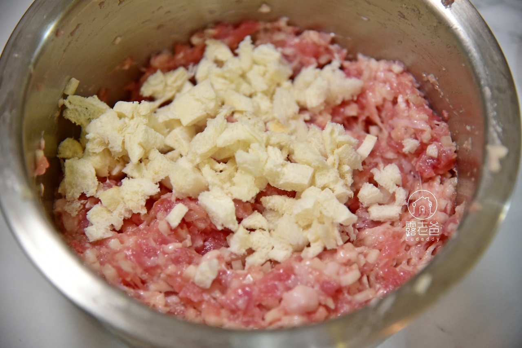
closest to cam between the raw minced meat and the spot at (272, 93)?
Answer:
the raw minced meat
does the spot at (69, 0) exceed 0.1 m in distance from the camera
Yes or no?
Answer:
yes
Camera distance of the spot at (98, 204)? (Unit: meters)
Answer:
0.230 m
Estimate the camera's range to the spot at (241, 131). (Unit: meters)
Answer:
0.230 m
